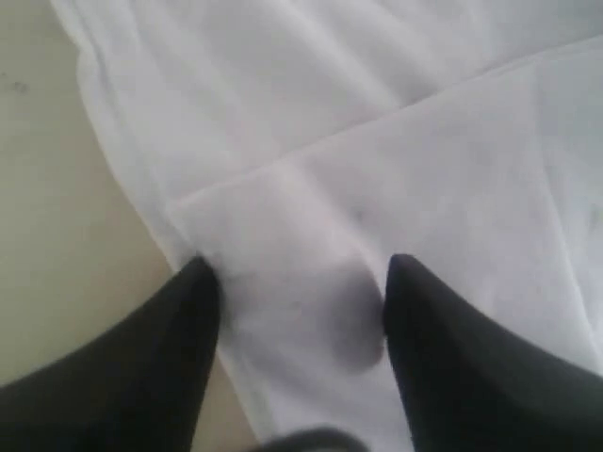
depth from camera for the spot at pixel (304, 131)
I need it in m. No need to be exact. 0.12 metres.
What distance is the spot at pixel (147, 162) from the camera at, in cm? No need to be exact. Close to 12 centimetres.
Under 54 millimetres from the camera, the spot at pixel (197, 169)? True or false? false
